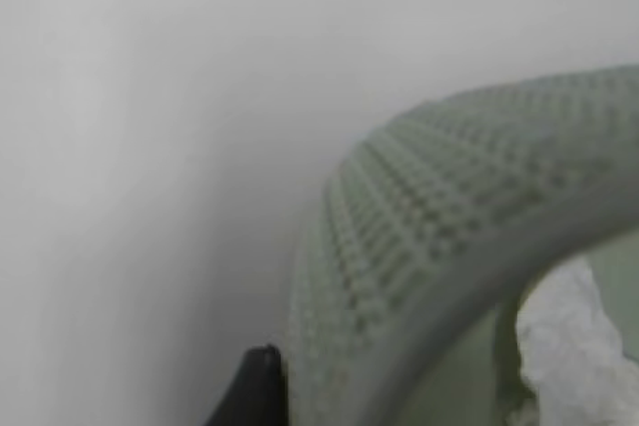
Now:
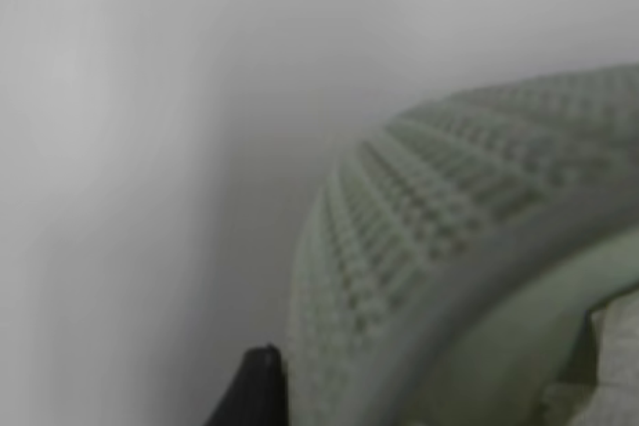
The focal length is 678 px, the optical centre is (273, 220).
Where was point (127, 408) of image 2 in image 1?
[227, 140]
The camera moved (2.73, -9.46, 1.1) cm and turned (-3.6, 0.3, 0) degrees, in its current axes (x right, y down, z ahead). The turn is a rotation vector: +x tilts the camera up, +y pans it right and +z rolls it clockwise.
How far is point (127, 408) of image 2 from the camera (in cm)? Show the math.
Same point in image 1: (227, 140)
Lens distortion: small
Corrected for the turn = (227, 140) rotated by (3.6, -0.3, 0) degrees = (223, 96)
Parallax in y = 96 - 408 = -312 px
Pixels from centre = 96 - 220 = -124 px
Depth = (focal length * move down - pixels from centre * move ahead) / parallax = (678 * (-9.46) - (-124) * 1.1) / (-312) = (-6413.88 - (-136.4)) / (-312) = -6277.48 / (-312) = 20.1 cm
